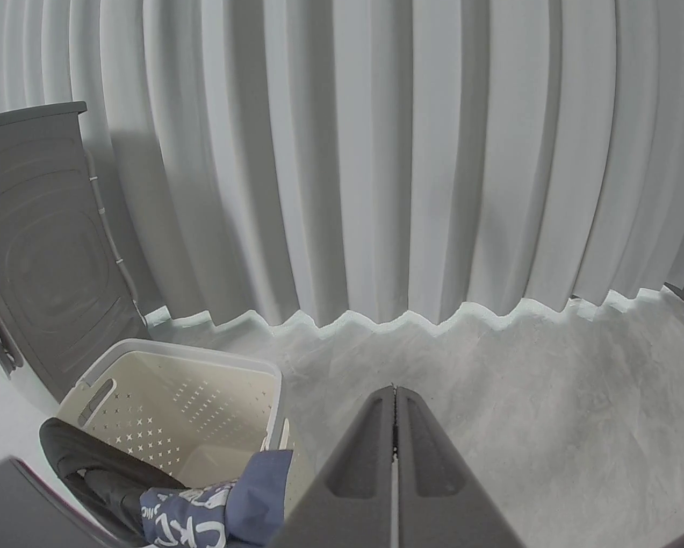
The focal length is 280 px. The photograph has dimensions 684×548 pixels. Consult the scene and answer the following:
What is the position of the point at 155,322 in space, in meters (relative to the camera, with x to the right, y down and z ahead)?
(-0.791, 0.219, 1.102)

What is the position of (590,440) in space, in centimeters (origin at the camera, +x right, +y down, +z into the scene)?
(57.8, 43.4, 47.3)

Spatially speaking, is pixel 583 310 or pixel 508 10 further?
pixel 583 310

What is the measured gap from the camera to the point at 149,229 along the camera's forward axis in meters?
0.886

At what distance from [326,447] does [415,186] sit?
2.357ft

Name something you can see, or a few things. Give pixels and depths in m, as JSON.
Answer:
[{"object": "basket", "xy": [185, 349], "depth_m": 0.467}]

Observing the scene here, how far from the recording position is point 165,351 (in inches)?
18.76

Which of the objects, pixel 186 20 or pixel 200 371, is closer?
pixel 200 371

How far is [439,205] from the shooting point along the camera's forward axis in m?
0.725

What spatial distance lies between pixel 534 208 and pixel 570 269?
0.282m

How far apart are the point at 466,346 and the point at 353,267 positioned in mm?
444

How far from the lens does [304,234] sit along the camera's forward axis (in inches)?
31.56

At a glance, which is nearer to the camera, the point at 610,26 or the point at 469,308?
the point at 610,26

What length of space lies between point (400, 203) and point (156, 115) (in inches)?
29.39

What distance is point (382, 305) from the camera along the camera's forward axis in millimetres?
922

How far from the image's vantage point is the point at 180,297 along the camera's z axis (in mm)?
1033

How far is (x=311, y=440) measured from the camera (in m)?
0.651

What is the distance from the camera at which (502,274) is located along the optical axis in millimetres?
825
